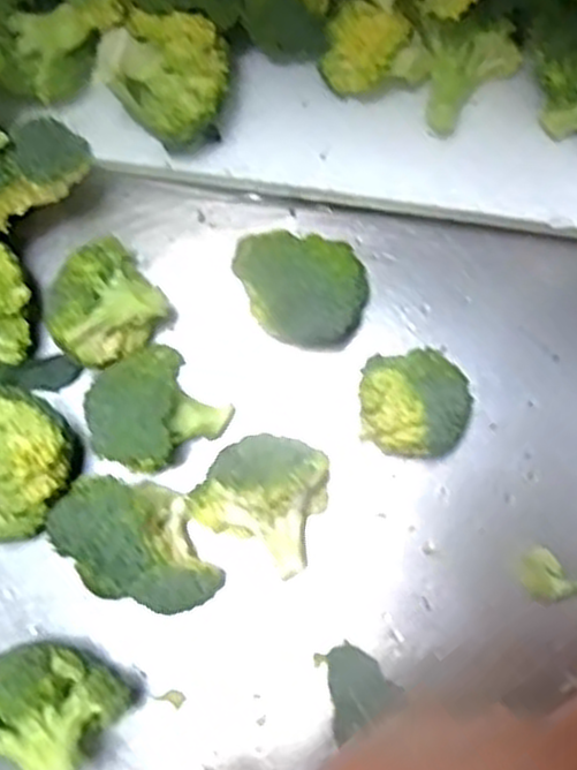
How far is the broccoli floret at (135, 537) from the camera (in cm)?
39.1
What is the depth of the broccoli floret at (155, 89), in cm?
39.7
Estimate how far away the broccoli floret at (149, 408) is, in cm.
39.7
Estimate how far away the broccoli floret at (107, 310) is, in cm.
41.6
